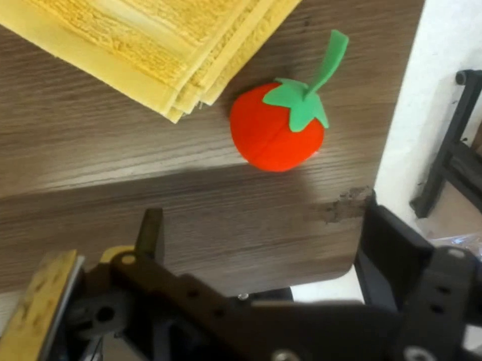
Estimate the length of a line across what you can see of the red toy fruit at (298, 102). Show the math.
Real span ~ 4.2 cm
Endpoints: (281, 77), (323, 137)
Apparent span = sqrt((323 - 281)**2 + (137 - 77)**2) = 73 px
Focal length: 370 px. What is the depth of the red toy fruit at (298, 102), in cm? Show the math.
Distance = focal length * real span / apparent span = 370 * 4.2 / 73 = 21.3 cm
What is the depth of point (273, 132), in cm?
20.8
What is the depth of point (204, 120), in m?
0.229
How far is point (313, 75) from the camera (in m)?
0.221
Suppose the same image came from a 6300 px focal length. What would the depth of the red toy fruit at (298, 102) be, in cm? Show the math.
Distance = focal length * real span / apparent span = 6300 * 4.2 / 73 = 362.5 cm
